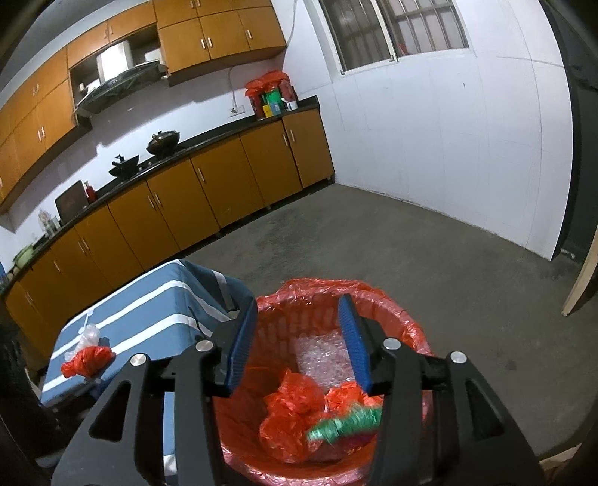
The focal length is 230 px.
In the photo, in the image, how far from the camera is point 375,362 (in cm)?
7.0

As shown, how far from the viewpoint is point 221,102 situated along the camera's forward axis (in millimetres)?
1876

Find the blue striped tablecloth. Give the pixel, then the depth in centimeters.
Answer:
[157,299], 42.4 centimeters

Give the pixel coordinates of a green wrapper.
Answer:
[344, 423]

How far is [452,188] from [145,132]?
98.71 inches

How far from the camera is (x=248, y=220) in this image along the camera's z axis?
77.77 inches

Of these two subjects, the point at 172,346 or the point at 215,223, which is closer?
the point at 172,346

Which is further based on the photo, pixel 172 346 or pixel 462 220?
pixel 462 220

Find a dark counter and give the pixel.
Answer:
(213, 136)

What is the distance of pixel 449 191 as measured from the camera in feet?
3.75

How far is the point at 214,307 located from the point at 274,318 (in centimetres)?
24.6

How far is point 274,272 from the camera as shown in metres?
1.26

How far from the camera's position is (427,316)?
0.75 m

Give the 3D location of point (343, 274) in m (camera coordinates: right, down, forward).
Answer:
(0.210, 0.149, 1.101)

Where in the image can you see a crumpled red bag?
(87, 359)

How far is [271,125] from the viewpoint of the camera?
1685mm

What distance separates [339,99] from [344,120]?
17.8 cm

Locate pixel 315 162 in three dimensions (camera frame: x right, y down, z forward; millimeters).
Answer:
(141, -736, 1998)

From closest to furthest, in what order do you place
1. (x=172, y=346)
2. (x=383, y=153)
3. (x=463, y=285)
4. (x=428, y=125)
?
(x=172, y=346)
(x=463, y=285)
(x=428, y=125)
(x=383, y=153)

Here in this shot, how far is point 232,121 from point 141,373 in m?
2.40

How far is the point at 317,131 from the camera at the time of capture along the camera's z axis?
6.188 ft
